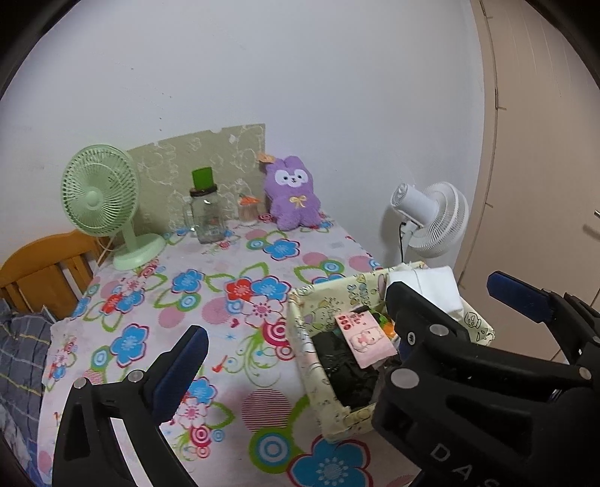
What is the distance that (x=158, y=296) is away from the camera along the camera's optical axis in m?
0.387

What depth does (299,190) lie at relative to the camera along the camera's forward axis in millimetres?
584

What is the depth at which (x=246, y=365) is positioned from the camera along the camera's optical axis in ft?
0.903

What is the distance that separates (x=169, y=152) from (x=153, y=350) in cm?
52.6

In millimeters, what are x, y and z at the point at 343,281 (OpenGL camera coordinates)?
(47, -23, -262)

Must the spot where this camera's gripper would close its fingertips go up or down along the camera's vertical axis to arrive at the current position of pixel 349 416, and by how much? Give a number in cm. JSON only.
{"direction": "down", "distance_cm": 7.3}

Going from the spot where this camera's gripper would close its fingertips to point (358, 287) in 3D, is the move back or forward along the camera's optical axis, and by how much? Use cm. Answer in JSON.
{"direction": "forward", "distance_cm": 14.0}

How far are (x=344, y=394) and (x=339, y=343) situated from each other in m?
0.062

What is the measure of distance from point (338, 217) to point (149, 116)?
70.7 centimetres

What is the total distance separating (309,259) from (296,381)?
0.276 metres

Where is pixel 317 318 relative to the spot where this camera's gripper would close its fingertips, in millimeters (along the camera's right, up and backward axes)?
(18, -35, -146)

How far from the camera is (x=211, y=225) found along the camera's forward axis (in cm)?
53.0

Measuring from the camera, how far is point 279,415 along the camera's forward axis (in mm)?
217

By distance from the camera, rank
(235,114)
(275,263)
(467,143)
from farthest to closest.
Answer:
(467,143) > (235,114) > (275,263)

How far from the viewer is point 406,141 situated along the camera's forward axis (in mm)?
720

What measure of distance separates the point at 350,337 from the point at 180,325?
0.267 metres

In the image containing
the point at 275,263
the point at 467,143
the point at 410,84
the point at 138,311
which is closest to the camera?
the point at 138,311

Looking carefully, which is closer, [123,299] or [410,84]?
[123,299]

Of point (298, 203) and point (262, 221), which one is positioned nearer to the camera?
point (298, 203)

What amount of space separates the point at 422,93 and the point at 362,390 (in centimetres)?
97.4

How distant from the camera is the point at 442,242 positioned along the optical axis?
0.636 metres

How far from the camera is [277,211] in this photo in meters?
0.592

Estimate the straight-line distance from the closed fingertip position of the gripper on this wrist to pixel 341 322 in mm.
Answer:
145

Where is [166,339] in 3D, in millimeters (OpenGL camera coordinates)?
(-213, -121, -301)

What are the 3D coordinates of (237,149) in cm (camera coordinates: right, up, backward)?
(-18.4, 32.1, -58.6)

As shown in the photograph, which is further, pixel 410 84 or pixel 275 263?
pixel 410 84

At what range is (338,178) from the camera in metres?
0.730
